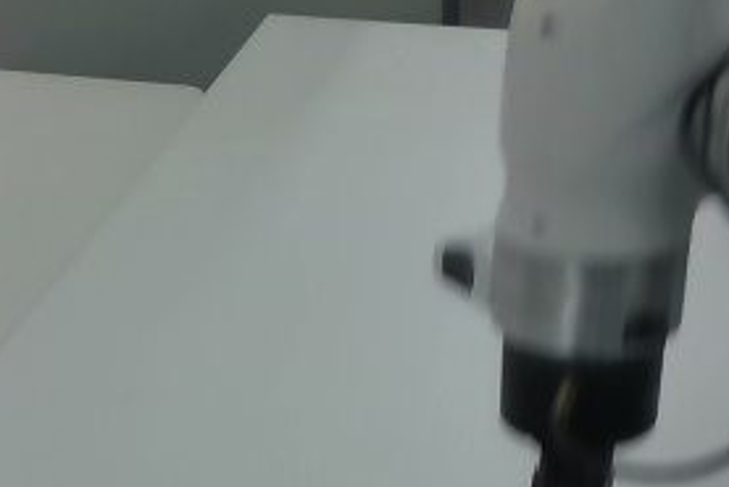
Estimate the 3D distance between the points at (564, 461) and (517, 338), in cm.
6.3
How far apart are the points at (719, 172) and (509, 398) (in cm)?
14.0
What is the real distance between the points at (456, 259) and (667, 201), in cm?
12.1
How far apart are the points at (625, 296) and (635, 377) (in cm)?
4.8
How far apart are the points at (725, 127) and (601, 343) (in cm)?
10.6
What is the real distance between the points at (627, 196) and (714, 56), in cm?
7.0
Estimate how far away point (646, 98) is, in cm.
66.7
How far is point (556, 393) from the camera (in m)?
0.744
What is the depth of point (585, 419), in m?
0.745
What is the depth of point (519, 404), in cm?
76.2
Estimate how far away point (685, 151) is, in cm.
68.9
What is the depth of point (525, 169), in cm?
70.7
